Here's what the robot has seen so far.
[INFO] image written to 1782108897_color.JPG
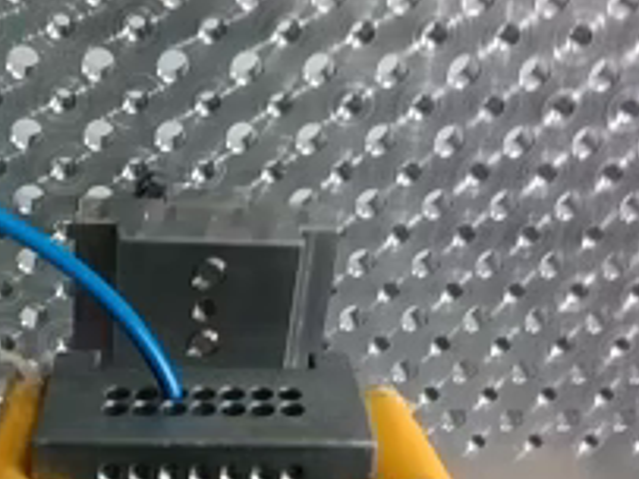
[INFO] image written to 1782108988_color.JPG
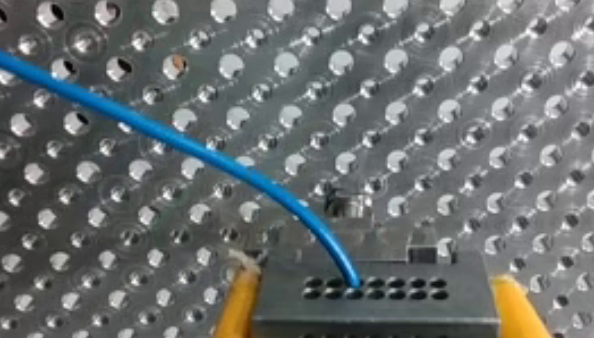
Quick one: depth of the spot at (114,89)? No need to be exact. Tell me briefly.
Approximately 26 cm.

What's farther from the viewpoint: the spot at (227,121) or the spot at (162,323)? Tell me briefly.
the spot at (162,323)

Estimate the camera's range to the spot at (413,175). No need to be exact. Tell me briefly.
27 cm or so.

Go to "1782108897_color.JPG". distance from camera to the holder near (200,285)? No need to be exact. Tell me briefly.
Approximately 16 cm.

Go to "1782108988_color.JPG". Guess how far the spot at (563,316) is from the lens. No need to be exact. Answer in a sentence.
That's 29 cm.

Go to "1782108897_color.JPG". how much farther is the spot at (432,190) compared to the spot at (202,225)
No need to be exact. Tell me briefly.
Around 13 cm, I think.

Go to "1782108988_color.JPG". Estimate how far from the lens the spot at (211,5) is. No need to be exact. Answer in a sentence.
I'd say 25 cm.

